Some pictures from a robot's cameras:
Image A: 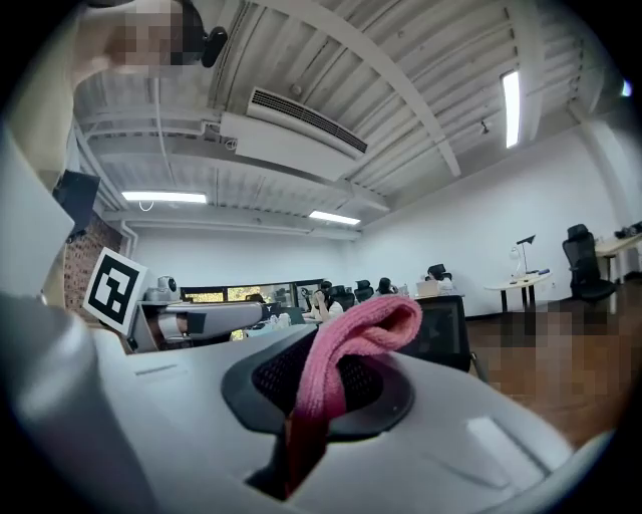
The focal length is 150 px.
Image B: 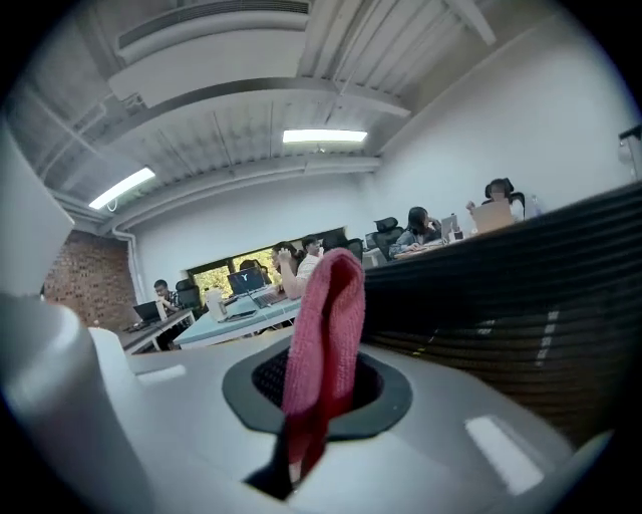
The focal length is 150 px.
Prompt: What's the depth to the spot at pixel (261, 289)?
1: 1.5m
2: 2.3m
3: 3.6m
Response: 1

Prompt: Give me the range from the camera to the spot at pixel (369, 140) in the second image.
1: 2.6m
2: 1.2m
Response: 1

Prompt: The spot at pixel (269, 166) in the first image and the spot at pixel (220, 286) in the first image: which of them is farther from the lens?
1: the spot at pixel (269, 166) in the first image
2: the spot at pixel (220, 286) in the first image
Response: 2

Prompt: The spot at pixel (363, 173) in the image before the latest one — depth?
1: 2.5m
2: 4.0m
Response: 1

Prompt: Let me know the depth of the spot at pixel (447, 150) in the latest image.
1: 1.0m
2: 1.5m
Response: 2

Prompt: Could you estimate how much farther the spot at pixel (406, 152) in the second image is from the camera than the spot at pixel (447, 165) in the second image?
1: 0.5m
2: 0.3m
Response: 1

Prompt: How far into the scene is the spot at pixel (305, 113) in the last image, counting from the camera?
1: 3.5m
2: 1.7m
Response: 2

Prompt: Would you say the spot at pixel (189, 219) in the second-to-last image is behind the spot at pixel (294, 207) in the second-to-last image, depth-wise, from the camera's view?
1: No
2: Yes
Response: 1

